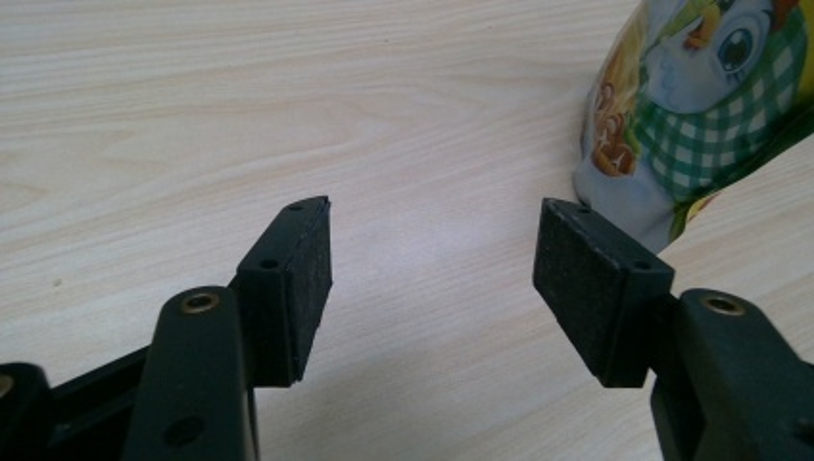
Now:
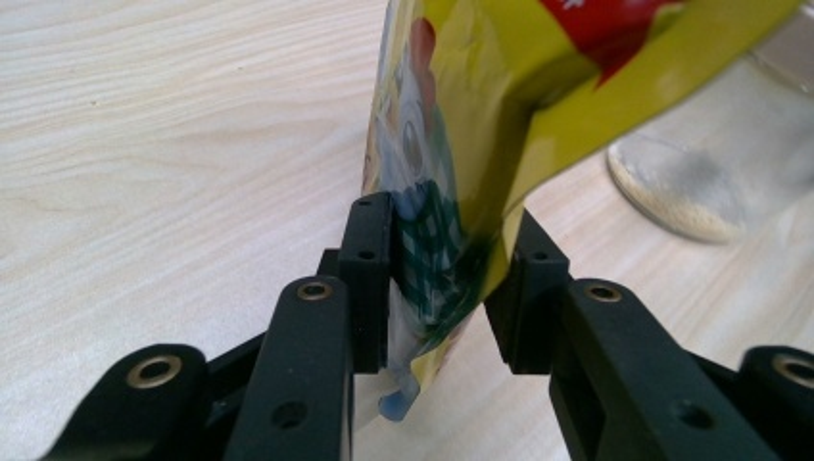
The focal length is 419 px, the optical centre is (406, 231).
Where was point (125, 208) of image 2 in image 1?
[417, 122]
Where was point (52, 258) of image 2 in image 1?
[373, 148]
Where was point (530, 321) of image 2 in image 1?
on the gripper
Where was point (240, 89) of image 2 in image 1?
[490, 44]
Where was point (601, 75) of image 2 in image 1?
moved
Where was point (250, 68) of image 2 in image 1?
[495, 28]
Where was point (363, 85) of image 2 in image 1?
[590, 55]
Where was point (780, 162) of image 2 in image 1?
out of view
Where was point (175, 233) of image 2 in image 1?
[453, 147]
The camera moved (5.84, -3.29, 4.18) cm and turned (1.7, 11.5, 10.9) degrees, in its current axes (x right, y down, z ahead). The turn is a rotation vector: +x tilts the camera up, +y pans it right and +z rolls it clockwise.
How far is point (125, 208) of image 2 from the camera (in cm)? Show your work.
Same point in image 1: (417, 122)
Lens distortion: small
Without the rotation = (417, 122) rotated by (-1.7, -11.5, -10.9) degrees = (313, 141)
Parallax in x = 313 − 125 = 188 px
Pixels from centre = 313 − 406 = -93 px
Depth = (focal length × move right − pixels from centre × move ahead) ÷ parallax = (419 × 5.84 − (-93) × 4.18) ÷ 188 = (2446.96 − (-388.74)) ÷ 188 = 2835.7 ÷ 188 = 15.1 cm
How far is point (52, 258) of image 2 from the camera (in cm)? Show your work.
Same point in image 1: (373, 148)
Lens distortion: small
Without the rotation = (373, 148) rotated by (-1.7, -11.5, -10.9) degrees = (272, 174)
Parallax in x = 272 − 52 = 220 px
Pixels from centre = 272 − 406 = -134 px
Depth = (focal length × move right − pixels from centre × move ahead) ÷ parallax = (419 × 5.84 − (-134) × 4.18) ÷ 220 = (2446.96 − (-560.12)) ÷ 220 = 3007.08 ÷ 220 = 13.7 cm
